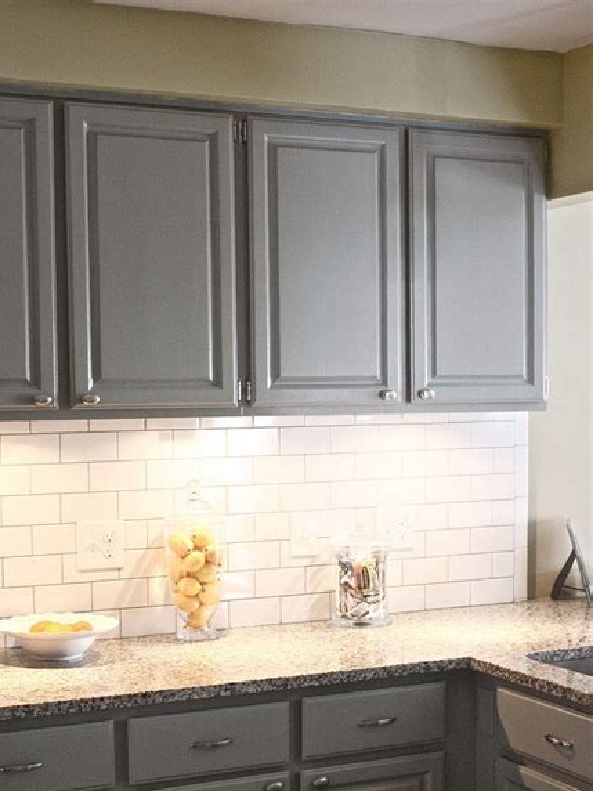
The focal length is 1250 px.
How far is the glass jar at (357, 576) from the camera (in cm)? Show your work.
Opposite edges: (358, 536), (358, 626)
True span: about 25.4 cm
Span in the image = 626 - 536 = 90 px
Distance from the camera = focal length * true span / span in the image = 1250 * 25.4 / 90 = 352.8 cm
